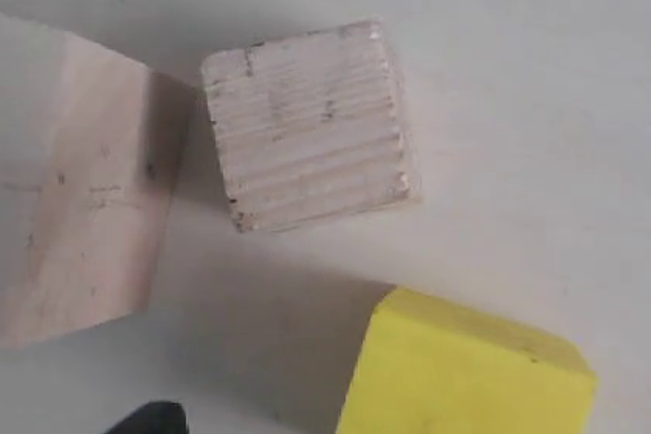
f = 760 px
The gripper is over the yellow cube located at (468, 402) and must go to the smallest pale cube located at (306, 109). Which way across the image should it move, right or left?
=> left
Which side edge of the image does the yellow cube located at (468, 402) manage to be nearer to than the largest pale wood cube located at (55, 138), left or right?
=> right
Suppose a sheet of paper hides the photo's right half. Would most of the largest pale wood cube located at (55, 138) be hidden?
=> no
